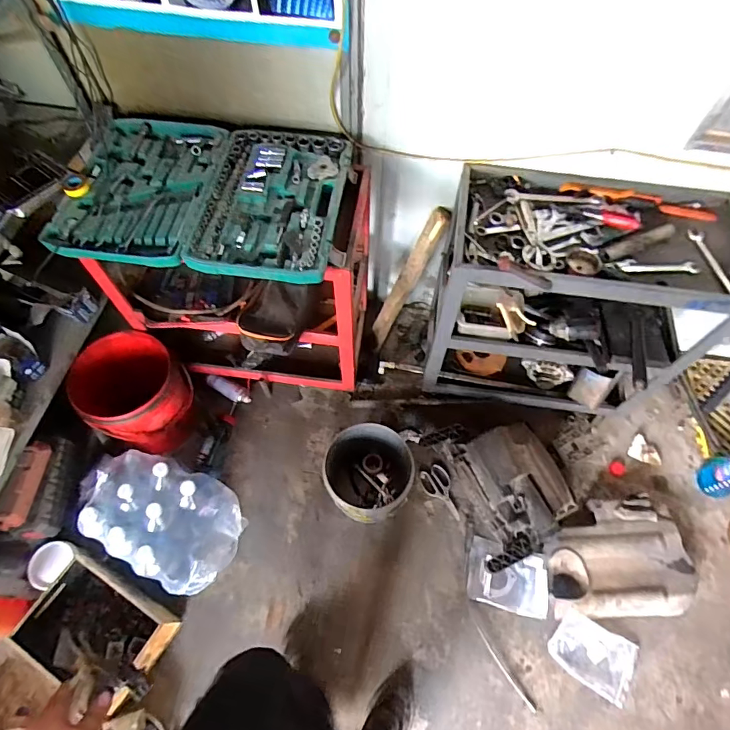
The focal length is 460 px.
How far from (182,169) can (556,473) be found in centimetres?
128.3

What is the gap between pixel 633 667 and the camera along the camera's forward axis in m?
1.189

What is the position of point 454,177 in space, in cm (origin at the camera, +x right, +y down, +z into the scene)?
(24.2, -50.7, 124.4)

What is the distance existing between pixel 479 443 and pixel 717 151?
907 millimetres

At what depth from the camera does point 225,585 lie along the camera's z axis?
1256 millimetres

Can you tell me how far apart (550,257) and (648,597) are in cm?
94.6

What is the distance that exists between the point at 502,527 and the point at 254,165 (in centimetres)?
113.4

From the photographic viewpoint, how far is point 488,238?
1110mm

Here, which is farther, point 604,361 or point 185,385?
point 185,385

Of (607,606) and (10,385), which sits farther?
(607,606)

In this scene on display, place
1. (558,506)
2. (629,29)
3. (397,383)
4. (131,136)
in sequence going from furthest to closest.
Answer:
1. (397,383)
2. (558,506)
3. (131,136)
4. (629,29)

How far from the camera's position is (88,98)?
116.4cm

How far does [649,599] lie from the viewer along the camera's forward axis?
1.228 metres

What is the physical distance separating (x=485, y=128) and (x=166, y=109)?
2.724ft

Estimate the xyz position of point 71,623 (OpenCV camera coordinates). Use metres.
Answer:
(-0.727, 0.640, 1.137)

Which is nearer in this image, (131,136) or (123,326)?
(131,136)

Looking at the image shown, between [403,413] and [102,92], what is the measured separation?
4.027ft

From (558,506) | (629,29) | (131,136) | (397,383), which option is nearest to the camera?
(629,29)

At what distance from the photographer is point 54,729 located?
1.630ft

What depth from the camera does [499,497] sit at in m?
1.273

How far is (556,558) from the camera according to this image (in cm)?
129.2

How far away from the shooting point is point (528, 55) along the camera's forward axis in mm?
1056

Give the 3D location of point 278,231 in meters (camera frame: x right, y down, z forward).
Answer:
(-0.189, -0.294, 1.006)
